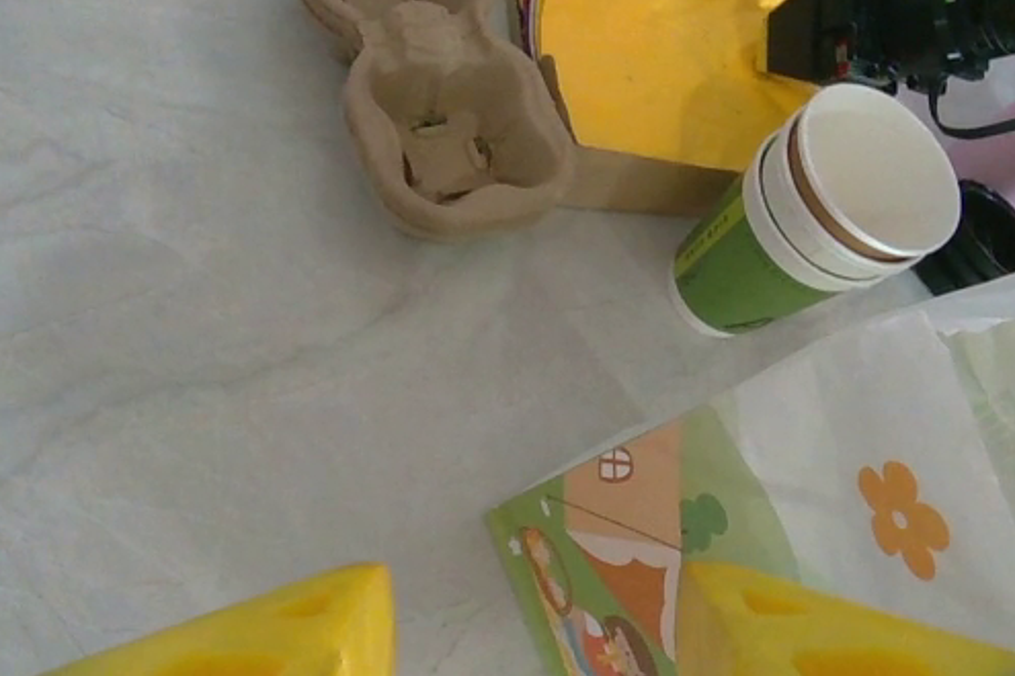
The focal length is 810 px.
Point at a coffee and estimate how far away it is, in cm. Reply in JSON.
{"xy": [817, 218], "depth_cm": 34.7}
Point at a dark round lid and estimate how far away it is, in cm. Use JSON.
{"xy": [995, 228], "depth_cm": 55.0}
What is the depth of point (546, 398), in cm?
41.6
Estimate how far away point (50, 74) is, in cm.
38.7
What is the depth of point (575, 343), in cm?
43.5
